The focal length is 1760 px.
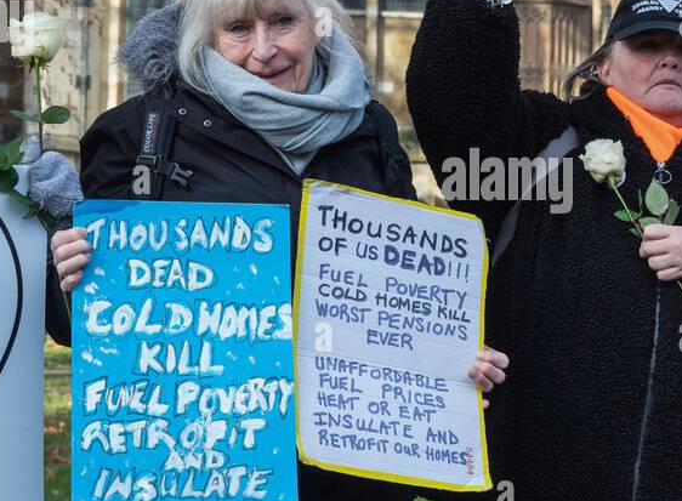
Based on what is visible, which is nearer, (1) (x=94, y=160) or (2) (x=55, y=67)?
(1) (x=94, y=160)

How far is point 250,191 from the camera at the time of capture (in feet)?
11.6

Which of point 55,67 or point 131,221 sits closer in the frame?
point 131,221

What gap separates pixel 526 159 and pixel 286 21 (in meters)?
0.57

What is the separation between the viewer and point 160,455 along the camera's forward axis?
11.2 feet

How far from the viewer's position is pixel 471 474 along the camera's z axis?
351 centimetres

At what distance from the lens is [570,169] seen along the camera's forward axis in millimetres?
3613

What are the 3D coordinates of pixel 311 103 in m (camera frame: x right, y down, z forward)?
(-0.06, -0.29, 3.46)

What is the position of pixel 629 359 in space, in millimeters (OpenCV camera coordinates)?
(567, 216, 3446)

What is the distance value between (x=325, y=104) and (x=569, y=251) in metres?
0.58

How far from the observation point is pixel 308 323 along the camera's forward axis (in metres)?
3.58

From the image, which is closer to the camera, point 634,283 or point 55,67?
point 634,283

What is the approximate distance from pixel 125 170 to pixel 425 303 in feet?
2.18

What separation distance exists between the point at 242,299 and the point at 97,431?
38cm

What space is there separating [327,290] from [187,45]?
56 cm

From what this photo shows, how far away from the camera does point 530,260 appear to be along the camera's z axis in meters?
3.61

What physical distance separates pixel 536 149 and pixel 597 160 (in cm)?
24

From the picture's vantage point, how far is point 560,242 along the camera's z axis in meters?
3.58

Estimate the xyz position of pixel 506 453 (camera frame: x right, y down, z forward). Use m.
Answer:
(0.34, 0.41, 3.58)

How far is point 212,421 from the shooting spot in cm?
345

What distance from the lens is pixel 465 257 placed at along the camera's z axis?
3.67 metres
